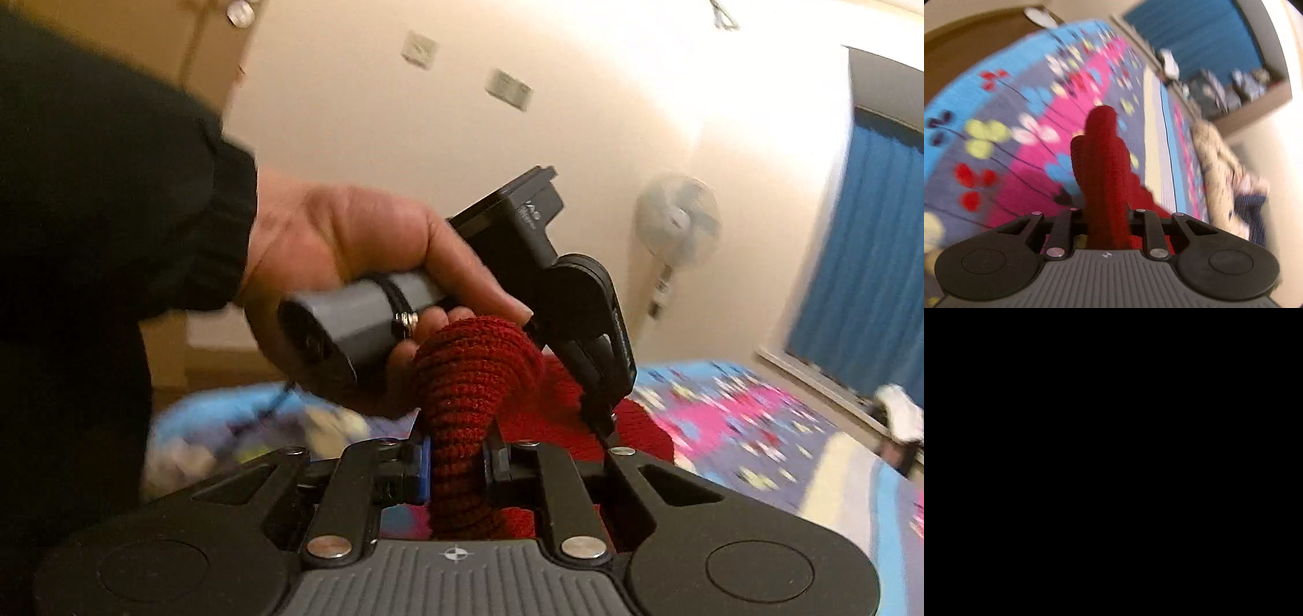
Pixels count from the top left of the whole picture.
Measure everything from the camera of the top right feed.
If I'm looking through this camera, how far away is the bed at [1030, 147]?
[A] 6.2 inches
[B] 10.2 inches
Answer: B
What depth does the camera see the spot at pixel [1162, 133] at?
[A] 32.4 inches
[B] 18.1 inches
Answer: A
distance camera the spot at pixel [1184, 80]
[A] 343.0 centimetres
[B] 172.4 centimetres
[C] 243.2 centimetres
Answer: C
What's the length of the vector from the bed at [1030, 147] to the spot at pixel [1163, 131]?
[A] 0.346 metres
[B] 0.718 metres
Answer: B
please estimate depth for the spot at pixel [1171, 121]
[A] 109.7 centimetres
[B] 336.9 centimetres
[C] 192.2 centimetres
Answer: A
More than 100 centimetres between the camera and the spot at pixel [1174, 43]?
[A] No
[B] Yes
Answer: B
